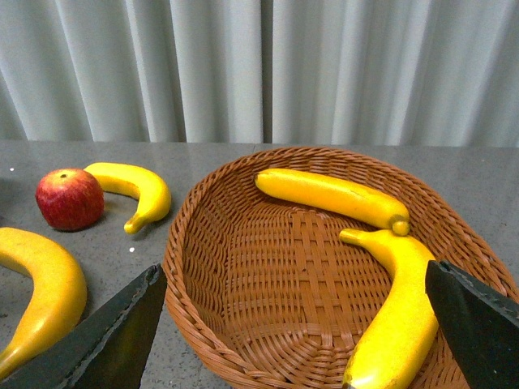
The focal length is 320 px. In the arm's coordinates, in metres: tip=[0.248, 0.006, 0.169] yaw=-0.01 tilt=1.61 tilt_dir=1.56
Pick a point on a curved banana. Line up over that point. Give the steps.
Curved banana: at (53, 312)
Spot straight below the gripper: below the image
Gap right in the image ≈ -0.165 m
Gap up in the image ≈ 0.092 m
Image right, in the arm's axes = (cos(yaw), sin(yaw)) = (cos(-0.01), sin(-0.01)) = (1.000, -0.010)
Image up, in the arm's axes = (-sin(yaw), cos(yaw)) = (0.010, 1.000)
Move = gap right × image right + gap up × image up = -0.165 × (1.000, -0.010) + 0.092 × (0.010, 1.000) = (-0.164, 0.094) m
New position = tip + move = (0.248, 0.006) + (-0.164, 0.094) = (0.084, 0.100) m
Length of the move = √((-0.164)² + 0.094²) = 0.189 m
Lined up before the move (within 0.02 m)? 0.189 ≥ 0.02, so no
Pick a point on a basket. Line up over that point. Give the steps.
Basket: at (272, 300)
Spot straight below the gripper: below the image
Gap right in the image ≈ -0.001 m
Gap up in the image ≈ 0.126 m
Image right, in the arm's axes = (cos(yaw), sin(yaw)) = (cos(-0.01), sin(-0.01)) = (1.000, -0.010)
Image up, in the arm's axes = (-sin(yaw), cos(yaw)) = (0.010, 1.000)
Move = gap right × image right + gap up × image up = -0.001 × (1.000, -0.010) + 0.126 × (0.010, 1.000) = (0.000, 0.126) m
New position = tip + move = (0.248, 0.006) + (0.000, 0.126) = (0.248, 0.132) m
Length of the move = √(0.000² + 0.126²) = 0.126 m
Lined up before the move (within 0.02 m)? 0.126 ≥ 0.02, so no
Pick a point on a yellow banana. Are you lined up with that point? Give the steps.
Yellow banana: at (362, 203)
Spot straight below the gripper: below the image
Gap right in the image ≈ 0.099 m
Gap up in the image ≈ 0.226 m
Image right, in the arm's axes = (cos(yaw), sin(yaw)) = (cos(-0.01), sin(-0.01)) = (1.000, -0.010)
Image up, in the arm's axes = (-sin(yaw), cos(yaw)) = (0.010, 1.000)
Move = gap right × image right + gap up × image up = 0.099 × (1.000, -0.010) + 0.226 × (0.010, 1.000) = (0.101, 0.225) m
New position = tip + move = (0.248, 0.006) + (0.101, 0.225) = (0.349, 0.231) m
Length of the move = √(0.101² + 0.225²) = 0.247 m
Lined up (within 0.02 m)? 0.247 ≥ 0.02, so no
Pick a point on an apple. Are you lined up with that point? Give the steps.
Apple: at (69, 196)
Spot straight below the gripper: below the image
Gap right in the image ≈ -0.226 m
Gap up in the image ≈ 0.243 m
Image right, in the arm's axes = (cos(yaw), sin(yaw)) = (cos(-0.01), sin(-0.01)) = (1.000, -0.010)
Image up, in the arm's axes = (-sin(yaw), cos(yaw)) = (0.010, 1.000)
Move = gap right × image right + gap up × image up = -0.226 × (1.000, -0.010) + 0.243 × (0.010, 1.000) = (-0.224, 0.245) m
New position = tip + move = (0.248, 0.006) + (-0.224, 0.245) = (0.024, 0.251) m
Length of the move = √((-0.224)² + 0.245²) = 0.332 m
Lined up (within 0.02 m)? 0.332 ≥ 0.02, so no
